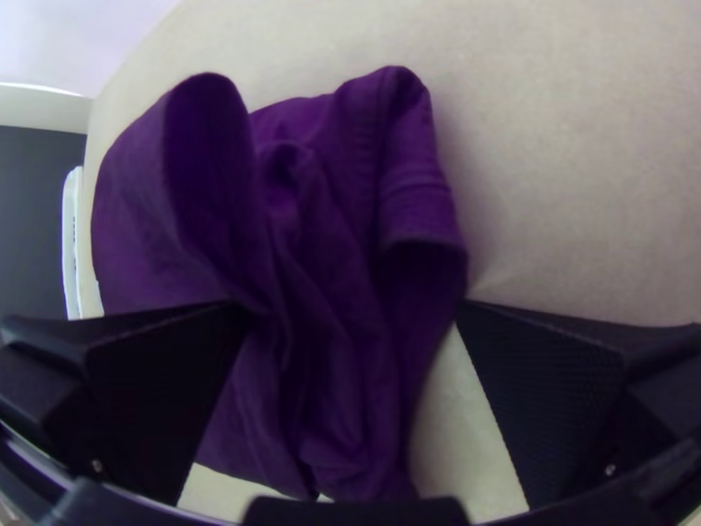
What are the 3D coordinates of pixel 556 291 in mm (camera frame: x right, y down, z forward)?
(62, 10, 87)

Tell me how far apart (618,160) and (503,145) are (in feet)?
0.124

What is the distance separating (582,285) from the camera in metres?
0.083

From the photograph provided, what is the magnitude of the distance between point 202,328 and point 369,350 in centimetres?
4.9

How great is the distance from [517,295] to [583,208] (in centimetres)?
3.4

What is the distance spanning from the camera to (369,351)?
0.329 feet

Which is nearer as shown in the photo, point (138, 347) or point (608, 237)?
point (138, 347)

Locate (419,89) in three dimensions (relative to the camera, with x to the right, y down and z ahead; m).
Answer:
(0.021, -0.053, 0.092)

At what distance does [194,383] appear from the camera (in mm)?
73

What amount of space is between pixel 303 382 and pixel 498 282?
0.225 ft

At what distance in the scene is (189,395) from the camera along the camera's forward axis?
7.1 centimetres

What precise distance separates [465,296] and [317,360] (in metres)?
0.049

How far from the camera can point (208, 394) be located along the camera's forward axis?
0.080m

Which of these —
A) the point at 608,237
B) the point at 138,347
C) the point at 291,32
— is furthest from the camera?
the point at 291,32

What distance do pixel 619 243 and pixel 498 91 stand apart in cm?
6.1

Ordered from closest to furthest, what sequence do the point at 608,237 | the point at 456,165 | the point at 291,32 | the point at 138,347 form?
the point at 138,347 < the point at 608,237 < the point at 456,165 < the point at 291,32

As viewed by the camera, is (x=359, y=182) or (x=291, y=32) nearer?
(x=359, y=182)

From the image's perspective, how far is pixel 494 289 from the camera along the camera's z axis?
3.86 inches

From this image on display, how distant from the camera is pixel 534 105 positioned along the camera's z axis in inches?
3.26

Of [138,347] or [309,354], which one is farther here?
[309,354]

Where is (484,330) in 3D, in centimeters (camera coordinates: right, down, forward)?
(3.7, 2.0, 8.7)

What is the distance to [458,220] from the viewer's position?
0.102 m

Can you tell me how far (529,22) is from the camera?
77 mm
